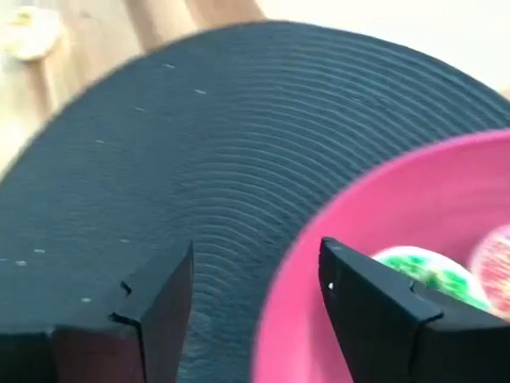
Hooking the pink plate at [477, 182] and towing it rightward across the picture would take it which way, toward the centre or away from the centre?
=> away from the centre
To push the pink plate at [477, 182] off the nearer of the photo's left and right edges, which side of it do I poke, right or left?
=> left
